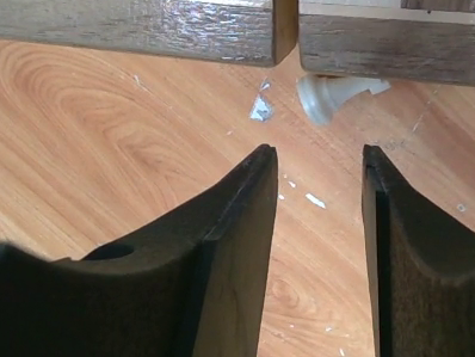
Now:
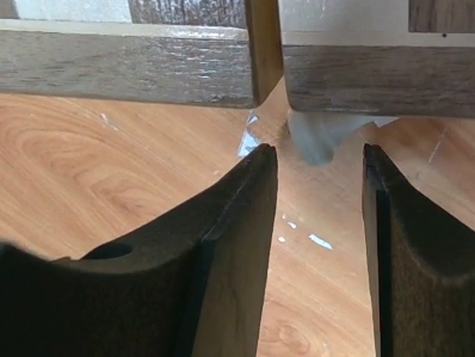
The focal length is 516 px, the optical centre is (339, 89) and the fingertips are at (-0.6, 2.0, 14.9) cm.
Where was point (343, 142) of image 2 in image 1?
[342, 106]
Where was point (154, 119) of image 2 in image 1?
[180, 82]
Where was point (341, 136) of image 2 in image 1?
[341, 101]
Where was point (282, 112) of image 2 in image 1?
[291, 80]
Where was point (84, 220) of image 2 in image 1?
[107, 172]
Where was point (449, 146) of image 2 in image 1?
[431, 117]
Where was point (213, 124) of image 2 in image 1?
[230, 89]
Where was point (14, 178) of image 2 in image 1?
[49, 131]
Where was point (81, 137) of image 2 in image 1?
[114, 96]
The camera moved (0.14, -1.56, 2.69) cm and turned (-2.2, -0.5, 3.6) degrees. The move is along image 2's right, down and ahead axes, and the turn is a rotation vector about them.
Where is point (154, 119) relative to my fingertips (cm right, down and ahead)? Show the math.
Same point in image 1: (180, 82)
Lens distortion: small
Corrected for the turn = (180, 82) rotated by (2.2, 0.5, -3.6) degrees = (184, 72)
Disparity in y = 72 − 119 = -47 px
Pixels from centre = 72 − 89 = -17 px
Depth = (focal length × move down − pixels from centre × move ahead) ÷ disparity = (516 × (-1.56) − (-17) × 2.69) ÷ (-47) = (-804.96 − (-45.73)) ÷ (-47) = -759.23 ÷ (-47) = 16.2 cm
Right of the camera = (x − centre x) × depth ÷ focal length = (154 − 339) × 16.2 ÷ 516 = -5.8 cm
Down from the camera = (y − centre y) × depth ÷ focal length = (119 − 89) × 16.2 ÷ 516 = 0.9 cm
From the fingertips = (right, down, depth) − fingertips = (-5.8, 0.9, 16.2) − (-0.6, 2.0, 14.9) = (-5.2, -1.1, 1.3) cm
Would closing now pinch that exact spot? no
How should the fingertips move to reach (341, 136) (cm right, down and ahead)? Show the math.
Same point in image 1: (341, 101)
Lens distortion: small
Corrected for the turn = (341, 101) rotated by (2.2, 0.5, -3.6) degrees = (346, 81)
Disparity in y = 81 − 136 = -55 px
Pixels from centre = 81 − 89 = -8 px
Depth = (focal length × move down − pixels from centre × move ahead) ÷ disparity = (516 × (-1.56) − (-8) × 2.69) ÷ (-55) = (-804.96 − (-21.52)) ÷ (-55) = -783.44 ÷ (-55) = 14.2 cm
Right of the camera = (x − centre x) × depth ÷ focal length = (341 − 339) × 14.2 ÷ 516 = 0.1 cm
Down from the camera = (y − centre y) × depth ÷ focal length = (136 − 89) × 14.2 ÷ 516 = 1.3 cm
From the fingertips = (right, down, depth) − fingertips = (0.1, 1.3, 14.2) − (-0.6, 2.0, 14.9) = (0.7, -0.7, -0.7) cm
Would closing now pinch that exact spot? yes
